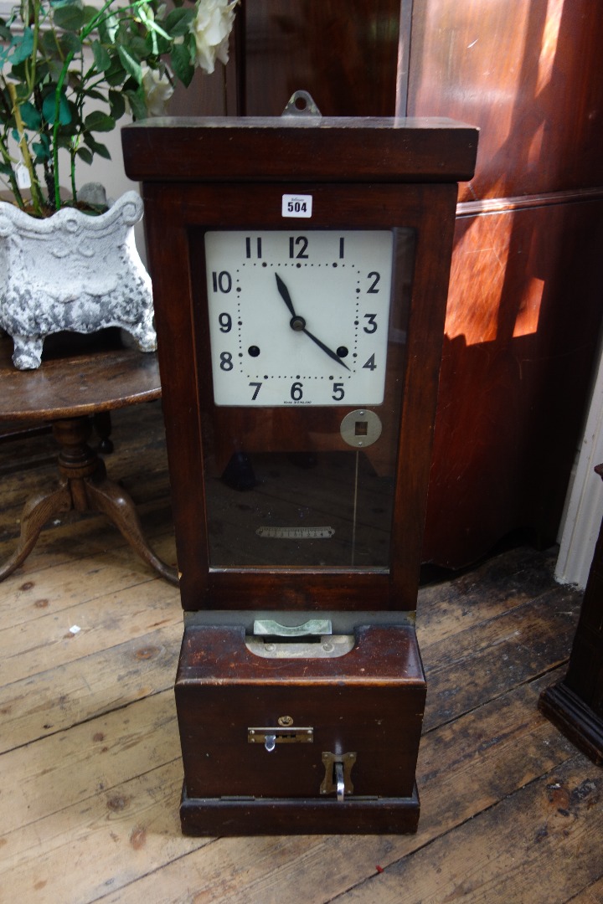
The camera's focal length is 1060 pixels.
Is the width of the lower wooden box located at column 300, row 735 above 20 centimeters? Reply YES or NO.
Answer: YES.
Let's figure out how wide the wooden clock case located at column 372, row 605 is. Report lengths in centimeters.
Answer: 32.0 centimeters.
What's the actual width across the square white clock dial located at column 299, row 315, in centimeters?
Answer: 20.2 centimeters.
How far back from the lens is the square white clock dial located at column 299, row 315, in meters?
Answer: 1.223 meters.
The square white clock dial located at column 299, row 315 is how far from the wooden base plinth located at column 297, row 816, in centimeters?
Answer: 68.8 centimeters.
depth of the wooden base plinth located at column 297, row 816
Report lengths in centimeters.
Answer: 143.7 centimeters.
